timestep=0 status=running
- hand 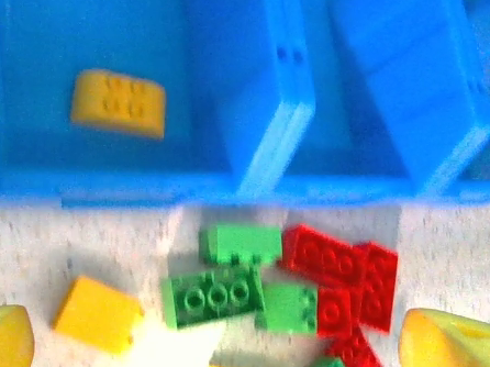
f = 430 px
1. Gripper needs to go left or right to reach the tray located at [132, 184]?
left
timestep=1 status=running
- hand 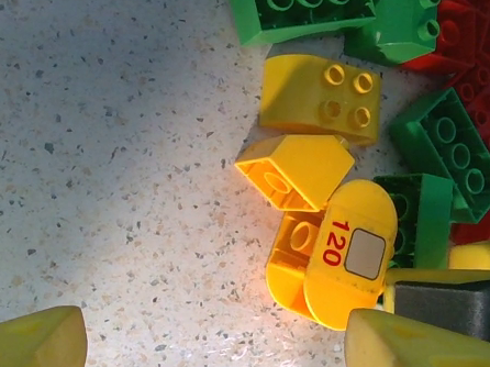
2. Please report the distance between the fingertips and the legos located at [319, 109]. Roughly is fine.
12 centimeters
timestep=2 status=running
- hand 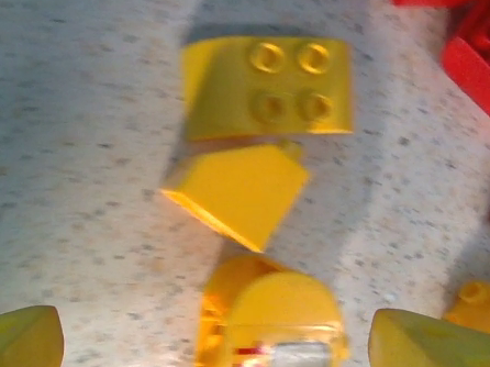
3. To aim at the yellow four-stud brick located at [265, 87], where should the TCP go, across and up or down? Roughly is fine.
right by 2 centimeters, up by 4 centimeters
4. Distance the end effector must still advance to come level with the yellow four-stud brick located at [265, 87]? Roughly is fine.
7 centimeters
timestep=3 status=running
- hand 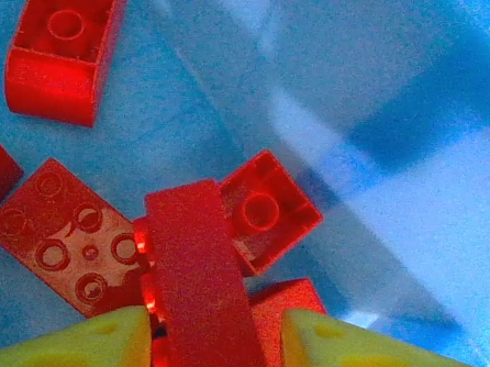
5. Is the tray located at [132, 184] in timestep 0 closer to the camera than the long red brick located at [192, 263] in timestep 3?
no
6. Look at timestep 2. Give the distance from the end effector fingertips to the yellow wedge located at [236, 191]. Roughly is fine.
4 centimeters
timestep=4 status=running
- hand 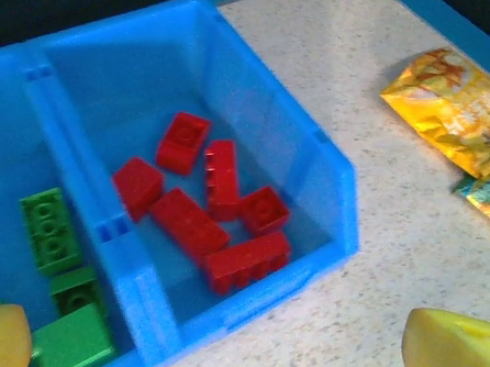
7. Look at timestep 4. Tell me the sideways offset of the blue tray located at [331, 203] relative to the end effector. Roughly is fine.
right by 8 centimeters
